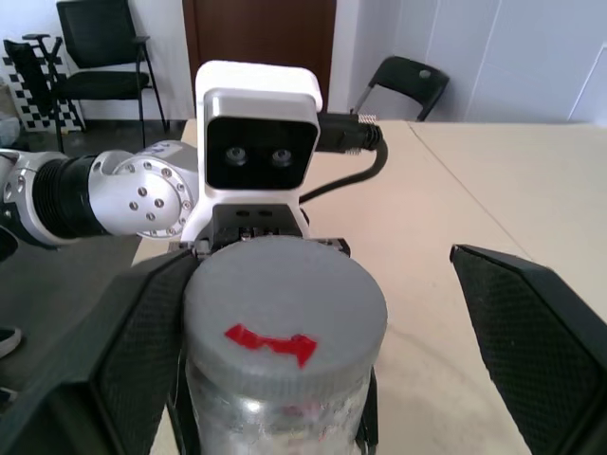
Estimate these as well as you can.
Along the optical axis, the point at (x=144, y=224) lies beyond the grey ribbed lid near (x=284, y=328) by 15.7 cm.
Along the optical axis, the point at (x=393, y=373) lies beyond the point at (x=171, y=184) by 4.6 cm.
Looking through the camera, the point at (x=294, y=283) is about 8.7 cm away.
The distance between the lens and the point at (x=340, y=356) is 7.2 cm.
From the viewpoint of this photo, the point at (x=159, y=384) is 7.4 cm away.
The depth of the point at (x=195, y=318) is 7.9 cm.
